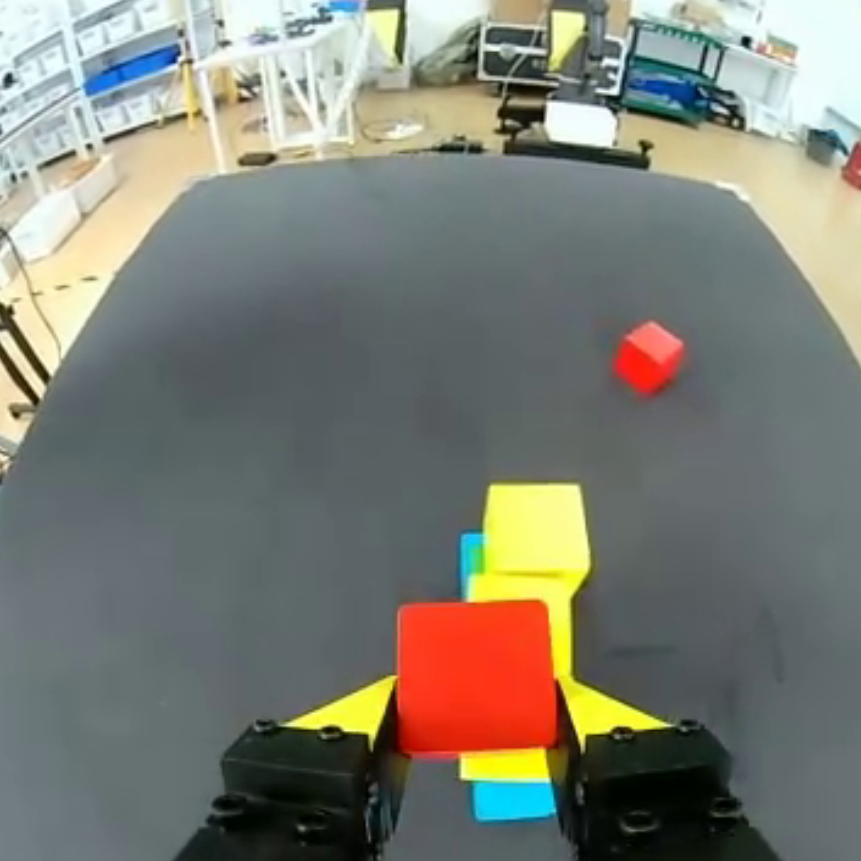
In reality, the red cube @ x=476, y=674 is 1.3 inches wide.
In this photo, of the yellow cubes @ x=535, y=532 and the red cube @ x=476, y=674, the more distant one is the yellow cubes.
